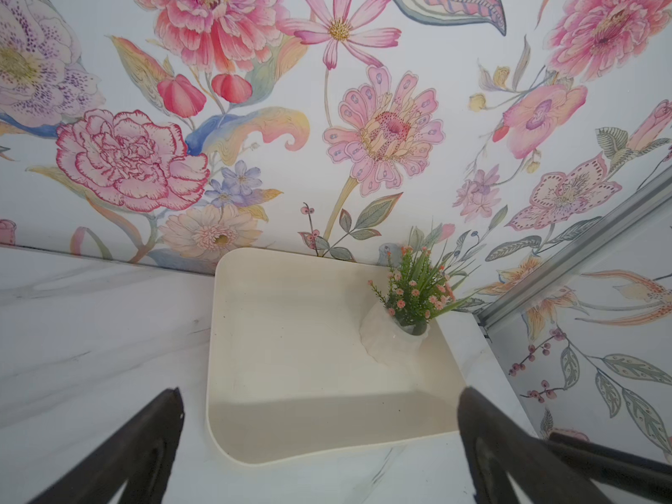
I need to know if point <70, 438> is closer than 10 cm to the camera. Return JSON.
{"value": false}

Along the viewing direction, how far away is point <233, 487>, in cm? Return JSON.
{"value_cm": 29.6}

Is it the case that point <68, 237> is closer to the camera than point <525, 225>? Return JSON.
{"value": true}

how far away is point <257, 198> from the camera in this shot
Measure in cm. Return JSON.
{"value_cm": 37.6}

point <151, 464> vs point <542, 143>, which is further away
Return JSON.
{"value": "point <542, 143>"}

I need the actual distance from point <257, 198> to point <151, 464>, not the on-screen one. Measure in cm. Return JSON.
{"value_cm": 32.7}

